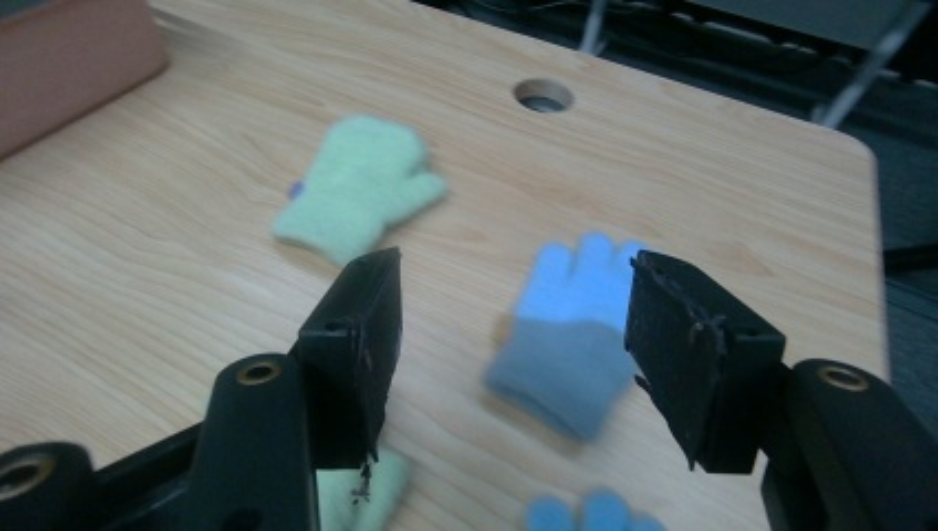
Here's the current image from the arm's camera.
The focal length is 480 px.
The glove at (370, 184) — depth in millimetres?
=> 282 millimeters
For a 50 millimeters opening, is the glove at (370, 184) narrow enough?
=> no
